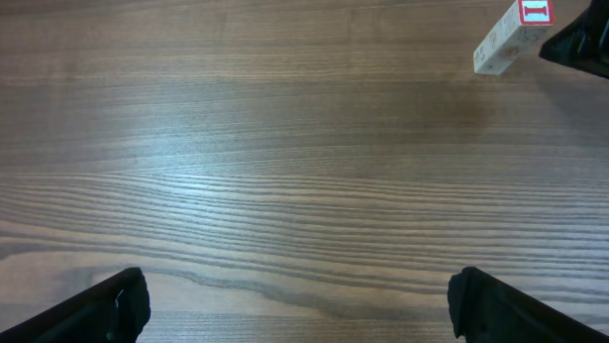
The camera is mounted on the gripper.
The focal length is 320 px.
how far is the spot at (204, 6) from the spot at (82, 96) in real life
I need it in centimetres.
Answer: 19.9 centimetres
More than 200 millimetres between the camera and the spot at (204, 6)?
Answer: yes
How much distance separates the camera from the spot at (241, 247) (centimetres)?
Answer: 35.8 centimetres
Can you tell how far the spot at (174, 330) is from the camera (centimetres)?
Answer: 34.6 centimetres
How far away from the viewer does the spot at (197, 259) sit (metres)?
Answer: 0.360 metres
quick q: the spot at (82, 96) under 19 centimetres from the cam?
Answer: no
